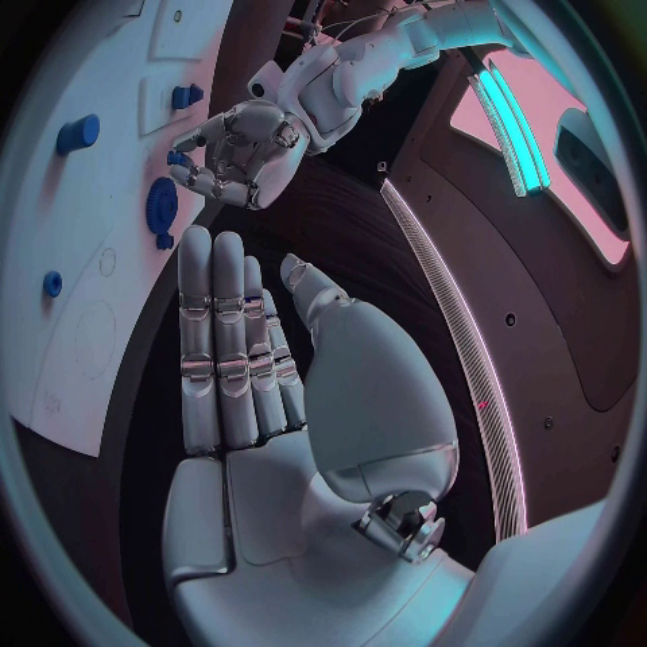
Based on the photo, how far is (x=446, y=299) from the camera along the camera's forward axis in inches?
39.46

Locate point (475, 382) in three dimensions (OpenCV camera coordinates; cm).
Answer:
(84.5, 25.9, 74.0)

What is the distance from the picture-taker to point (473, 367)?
76.7cm

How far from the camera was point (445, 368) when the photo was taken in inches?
31.58

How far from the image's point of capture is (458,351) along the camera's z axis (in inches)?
34.09

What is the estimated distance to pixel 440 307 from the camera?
1040 millimetres

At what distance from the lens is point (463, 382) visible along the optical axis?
0.811 m

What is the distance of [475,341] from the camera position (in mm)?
791

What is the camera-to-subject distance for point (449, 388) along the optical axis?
2.460ft

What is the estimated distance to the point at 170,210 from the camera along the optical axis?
0.164 meters
